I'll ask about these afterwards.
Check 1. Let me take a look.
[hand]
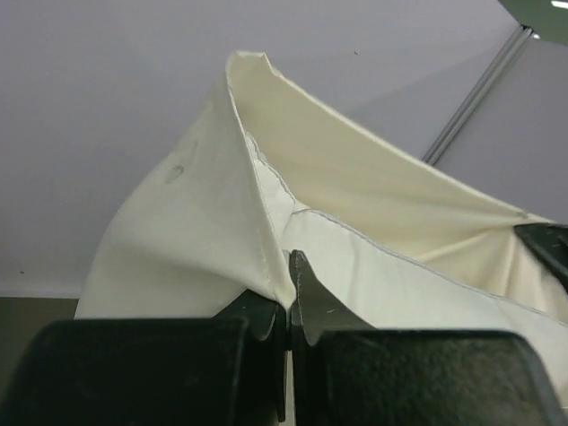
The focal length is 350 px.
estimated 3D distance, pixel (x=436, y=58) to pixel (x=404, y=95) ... 9.7cm
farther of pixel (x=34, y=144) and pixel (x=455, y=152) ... pixel (x=455, y=152)
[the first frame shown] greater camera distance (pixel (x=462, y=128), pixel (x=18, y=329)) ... pixel (x=462, y=128)
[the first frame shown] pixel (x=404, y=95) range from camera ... 78.4cm
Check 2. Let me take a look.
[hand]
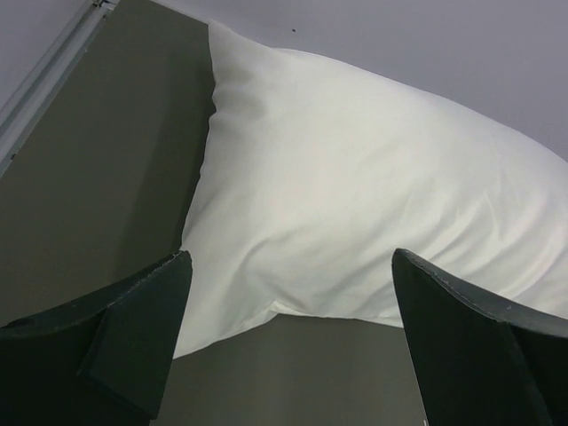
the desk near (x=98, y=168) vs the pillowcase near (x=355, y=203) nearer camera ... the pillowcase
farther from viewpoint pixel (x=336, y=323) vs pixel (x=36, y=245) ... pixel (x=336, y=323)
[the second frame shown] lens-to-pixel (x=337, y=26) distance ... 63.1cm
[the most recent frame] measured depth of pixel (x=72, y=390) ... 7.1cm
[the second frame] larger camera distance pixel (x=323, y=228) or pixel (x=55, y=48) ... pixel (x=55, y=48)
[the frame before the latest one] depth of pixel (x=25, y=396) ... 3.1cm
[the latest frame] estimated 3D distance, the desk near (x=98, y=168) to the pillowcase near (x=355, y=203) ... 31.3cm
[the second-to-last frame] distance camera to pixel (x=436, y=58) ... 75.4cm
